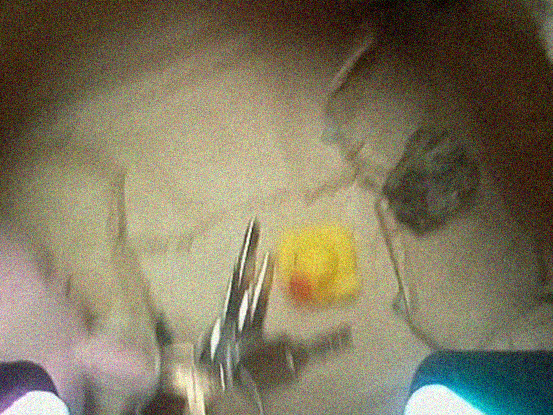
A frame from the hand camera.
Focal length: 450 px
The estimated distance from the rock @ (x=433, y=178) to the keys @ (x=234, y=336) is 99 millimeters.
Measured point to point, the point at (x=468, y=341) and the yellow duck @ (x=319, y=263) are 71 millimeters apart.
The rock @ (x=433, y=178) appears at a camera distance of 177 millimeters.
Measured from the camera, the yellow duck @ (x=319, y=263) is 171 millimeters away.
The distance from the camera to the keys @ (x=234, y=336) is 183 millimeters.
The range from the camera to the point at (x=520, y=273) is 191 millimeters.
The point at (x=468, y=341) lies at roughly 185 millimeters from the camera.
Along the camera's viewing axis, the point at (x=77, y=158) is 194 millimeters out.
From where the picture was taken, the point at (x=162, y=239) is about 190 millimeters away.
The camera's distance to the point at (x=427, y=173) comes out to 177 millimeters.
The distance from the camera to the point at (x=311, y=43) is 210 millimeters.
